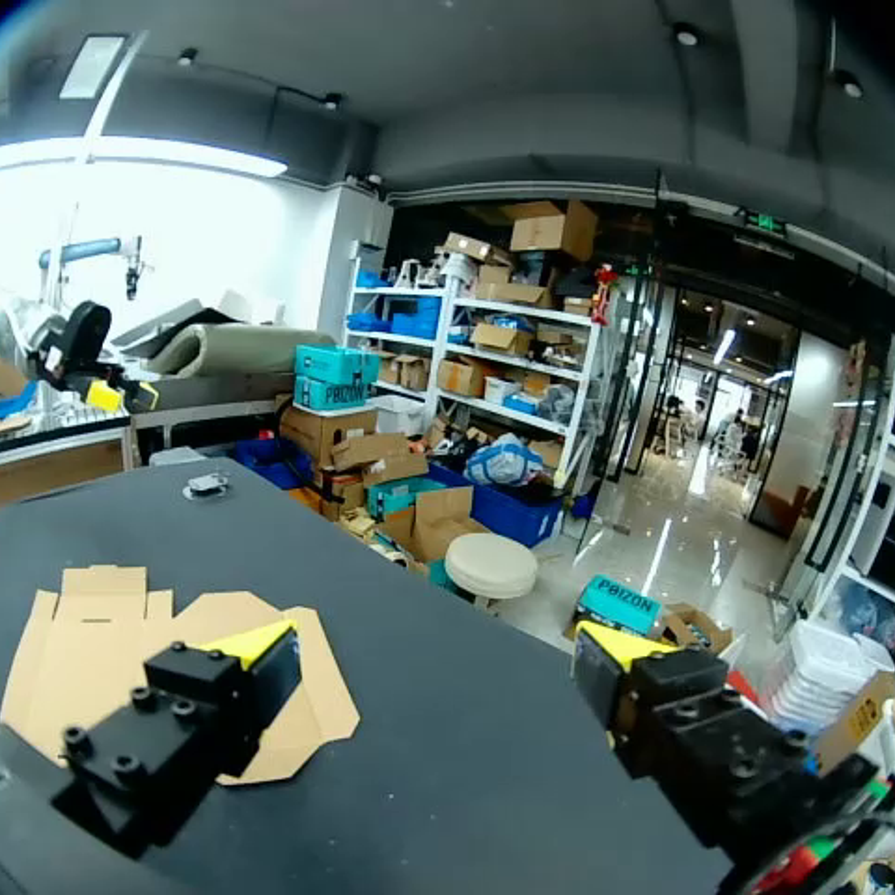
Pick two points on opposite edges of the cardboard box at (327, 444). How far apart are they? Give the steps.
True span ≈ 26.0 cm
Edges: (327, 465), (328, 417)
Apparent span = √((328 - 327)² + (465 - 417)²) = 48 px
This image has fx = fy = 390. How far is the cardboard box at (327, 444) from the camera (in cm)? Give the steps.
Depth = focal length · true span / apparent span = 390 · 26.0 / 48 = 211.2 cm
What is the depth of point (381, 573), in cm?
56.5
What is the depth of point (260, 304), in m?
2.82
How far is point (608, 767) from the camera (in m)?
0.28
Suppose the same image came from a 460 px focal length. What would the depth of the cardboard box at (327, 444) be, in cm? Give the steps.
Depth = focal length · true span / apparent span = 460 · 26.0 / 48 = 249.2 cm
